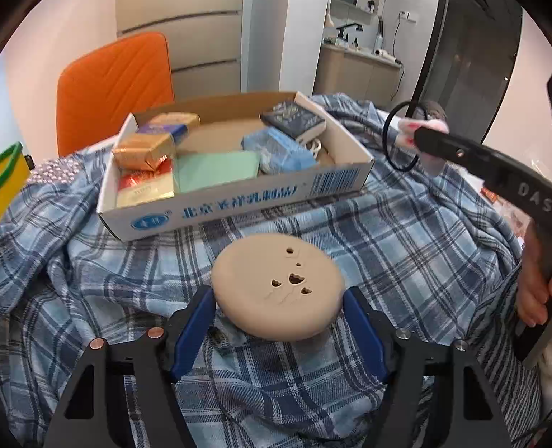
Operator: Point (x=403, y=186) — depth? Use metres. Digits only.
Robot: 0.223
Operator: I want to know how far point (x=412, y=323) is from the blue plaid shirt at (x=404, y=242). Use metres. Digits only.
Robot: 0.077
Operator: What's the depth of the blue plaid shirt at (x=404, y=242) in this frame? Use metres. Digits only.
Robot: 0.179
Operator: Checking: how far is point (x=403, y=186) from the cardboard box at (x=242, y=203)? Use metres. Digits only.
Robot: 0.184
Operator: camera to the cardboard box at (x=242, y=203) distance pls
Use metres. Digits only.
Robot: 0.171
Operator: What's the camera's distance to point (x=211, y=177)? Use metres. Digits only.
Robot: 0.196
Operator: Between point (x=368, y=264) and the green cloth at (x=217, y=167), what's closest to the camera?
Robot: point (x=368, y=264)
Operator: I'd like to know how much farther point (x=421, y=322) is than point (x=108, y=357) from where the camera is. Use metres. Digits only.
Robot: 0.078
